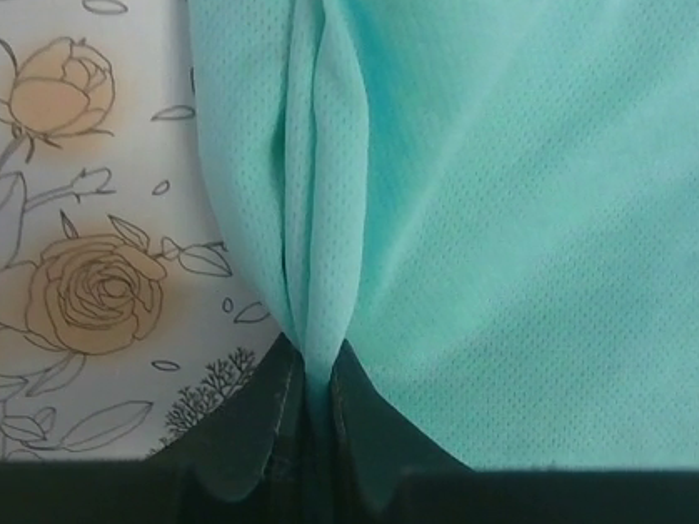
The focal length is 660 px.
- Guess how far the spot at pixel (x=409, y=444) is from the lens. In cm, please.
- 8.4 cm
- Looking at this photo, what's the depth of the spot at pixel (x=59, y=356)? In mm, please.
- 130 mm
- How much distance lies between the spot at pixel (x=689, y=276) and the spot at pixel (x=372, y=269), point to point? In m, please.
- 0.093 m
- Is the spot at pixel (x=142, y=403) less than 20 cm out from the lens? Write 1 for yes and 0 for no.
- 1
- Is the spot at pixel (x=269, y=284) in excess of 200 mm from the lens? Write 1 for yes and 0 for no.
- 0
